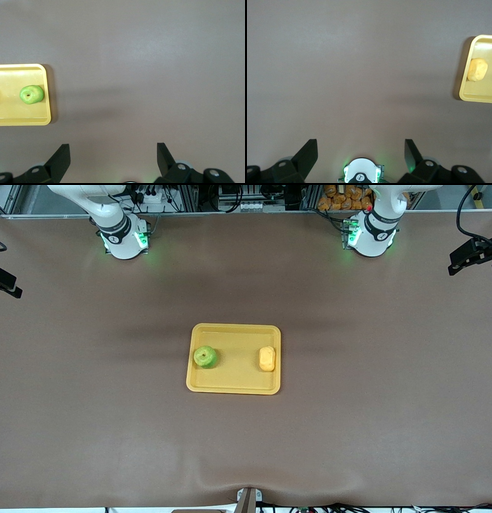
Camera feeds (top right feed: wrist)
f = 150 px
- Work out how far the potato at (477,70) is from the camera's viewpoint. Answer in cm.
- 58.7 cm
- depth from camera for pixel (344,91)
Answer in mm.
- 653 mm
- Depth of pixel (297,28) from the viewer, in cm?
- 59.5 cm
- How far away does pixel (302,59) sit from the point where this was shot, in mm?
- 627 mm
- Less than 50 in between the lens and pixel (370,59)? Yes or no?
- yes
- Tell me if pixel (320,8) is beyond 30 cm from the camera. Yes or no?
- yes
